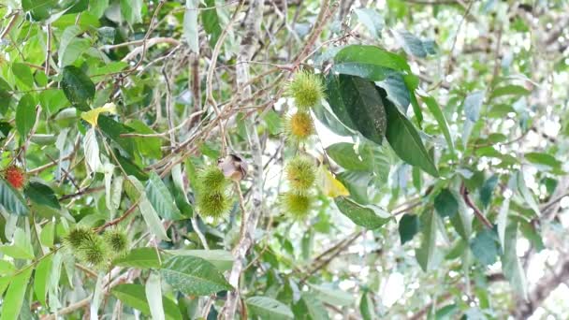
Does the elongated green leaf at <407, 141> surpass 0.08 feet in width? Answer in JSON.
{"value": true}

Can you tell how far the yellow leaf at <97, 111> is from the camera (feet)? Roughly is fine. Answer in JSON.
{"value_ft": 5}

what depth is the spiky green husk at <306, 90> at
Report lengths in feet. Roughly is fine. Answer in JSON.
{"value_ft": 5}

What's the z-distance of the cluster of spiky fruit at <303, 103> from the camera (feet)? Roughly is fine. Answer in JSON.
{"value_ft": 5}

